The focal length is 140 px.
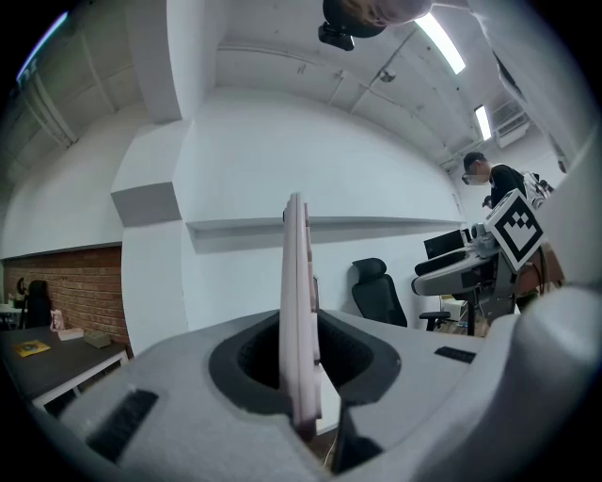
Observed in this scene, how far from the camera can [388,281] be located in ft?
3.527

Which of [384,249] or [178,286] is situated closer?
[178,286]

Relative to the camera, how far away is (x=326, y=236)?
108.0cm

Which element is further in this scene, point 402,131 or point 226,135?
point 402,131

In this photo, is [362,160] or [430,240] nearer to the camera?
[430,240]

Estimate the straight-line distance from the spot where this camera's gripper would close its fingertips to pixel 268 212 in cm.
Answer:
75.0

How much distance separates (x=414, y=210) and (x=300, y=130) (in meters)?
1.500

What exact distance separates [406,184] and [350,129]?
97.6 cm

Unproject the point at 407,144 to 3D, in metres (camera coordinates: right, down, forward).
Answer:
(2.065, -1.855, 2.081)

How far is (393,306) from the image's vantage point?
969 mm

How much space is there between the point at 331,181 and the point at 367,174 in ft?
1.574

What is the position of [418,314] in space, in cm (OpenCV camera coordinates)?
(132.1, 86.3, 123.4)

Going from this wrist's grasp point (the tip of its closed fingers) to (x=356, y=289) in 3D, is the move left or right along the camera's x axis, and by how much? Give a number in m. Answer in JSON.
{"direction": "right", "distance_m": 0.357}

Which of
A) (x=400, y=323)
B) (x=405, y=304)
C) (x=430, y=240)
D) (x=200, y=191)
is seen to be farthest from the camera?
(x=405, y=304)

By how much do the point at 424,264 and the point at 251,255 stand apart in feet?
2.800

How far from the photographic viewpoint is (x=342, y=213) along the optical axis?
0.980 m

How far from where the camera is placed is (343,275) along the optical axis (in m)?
1.042

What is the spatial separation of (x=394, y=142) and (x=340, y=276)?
236.1 cm

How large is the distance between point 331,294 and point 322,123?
1.644m

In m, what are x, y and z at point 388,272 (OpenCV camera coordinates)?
(0.828, 0.318, 1.212)

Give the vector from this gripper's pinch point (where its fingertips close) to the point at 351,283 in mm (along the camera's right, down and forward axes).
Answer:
(376, 295, 936)

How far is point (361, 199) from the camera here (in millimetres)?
1093

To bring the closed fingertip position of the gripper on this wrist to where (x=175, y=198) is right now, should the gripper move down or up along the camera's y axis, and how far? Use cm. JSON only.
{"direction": "up", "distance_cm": 25.3}

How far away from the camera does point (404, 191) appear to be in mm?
1414

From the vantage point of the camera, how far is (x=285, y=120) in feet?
3.567

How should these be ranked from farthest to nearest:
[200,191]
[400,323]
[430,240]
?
[430,240] > [400,323] > [200,191]

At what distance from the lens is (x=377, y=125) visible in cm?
179.6
